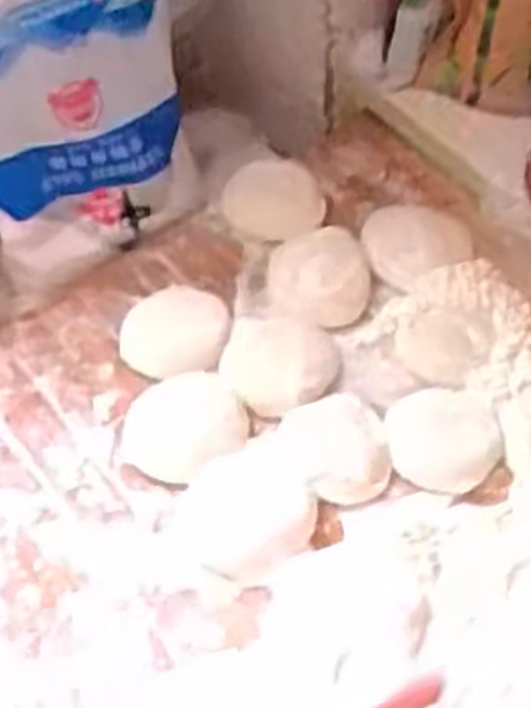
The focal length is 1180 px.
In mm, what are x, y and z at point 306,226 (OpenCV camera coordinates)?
(19, -58, 540)

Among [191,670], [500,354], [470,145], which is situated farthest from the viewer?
[470,145]

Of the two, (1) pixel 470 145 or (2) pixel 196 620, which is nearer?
(2) pixel 196 620

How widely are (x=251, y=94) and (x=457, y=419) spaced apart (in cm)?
21.5

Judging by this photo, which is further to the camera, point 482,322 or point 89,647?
point 482,322

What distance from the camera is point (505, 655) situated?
43.5 centimetres

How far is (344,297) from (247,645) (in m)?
0.160

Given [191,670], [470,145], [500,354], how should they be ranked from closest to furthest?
[191,670], [500,354], [470,145]

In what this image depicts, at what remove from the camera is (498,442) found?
475 millimetres

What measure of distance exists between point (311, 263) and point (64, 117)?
12.5 centimetres

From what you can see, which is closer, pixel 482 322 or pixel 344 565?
pixel 344 565

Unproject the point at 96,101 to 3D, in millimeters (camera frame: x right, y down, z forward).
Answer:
(-72, -107, 501)

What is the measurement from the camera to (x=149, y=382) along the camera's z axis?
50.7 cm

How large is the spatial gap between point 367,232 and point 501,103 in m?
0.090

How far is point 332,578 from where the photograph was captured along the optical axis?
0.452 m

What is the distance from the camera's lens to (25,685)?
0.443m

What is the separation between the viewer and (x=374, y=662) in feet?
1.390

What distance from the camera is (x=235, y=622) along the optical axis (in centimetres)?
45.0

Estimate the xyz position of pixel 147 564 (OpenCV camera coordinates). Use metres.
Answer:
(-0.045, 0.081, 0.463)

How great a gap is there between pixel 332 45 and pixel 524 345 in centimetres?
18.5

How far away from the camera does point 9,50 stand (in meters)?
0.473

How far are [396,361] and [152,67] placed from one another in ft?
0.537

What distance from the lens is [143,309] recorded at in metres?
0.526
